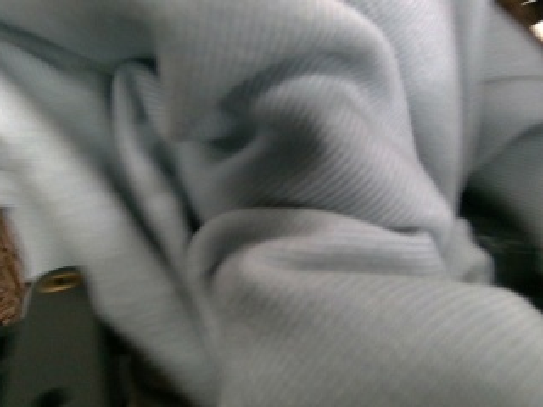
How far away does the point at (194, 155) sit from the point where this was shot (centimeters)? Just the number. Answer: 8.6
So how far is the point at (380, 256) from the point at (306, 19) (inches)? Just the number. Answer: 1.8
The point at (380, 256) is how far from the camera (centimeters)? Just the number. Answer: 6.8
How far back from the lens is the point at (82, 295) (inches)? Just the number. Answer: 3.1
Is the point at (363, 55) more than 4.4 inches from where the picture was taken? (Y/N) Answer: N
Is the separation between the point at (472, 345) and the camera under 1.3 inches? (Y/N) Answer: N
